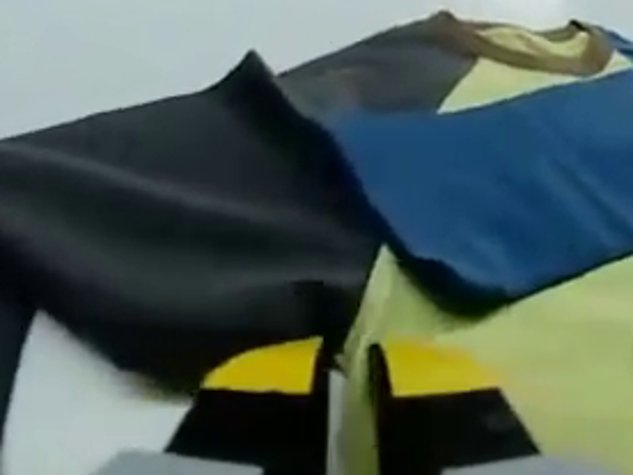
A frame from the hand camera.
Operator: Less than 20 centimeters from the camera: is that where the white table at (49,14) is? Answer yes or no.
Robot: no
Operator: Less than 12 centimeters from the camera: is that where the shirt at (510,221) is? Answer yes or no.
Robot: no
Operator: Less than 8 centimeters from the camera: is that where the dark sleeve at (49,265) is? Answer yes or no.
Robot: no
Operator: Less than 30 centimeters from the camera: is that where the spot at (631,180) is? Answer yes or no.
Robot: yes
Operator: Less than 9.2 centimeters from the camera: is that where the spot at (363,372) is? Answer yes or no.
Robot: no
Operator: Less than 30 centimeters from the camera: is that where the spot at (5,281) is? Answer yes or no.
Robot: yes
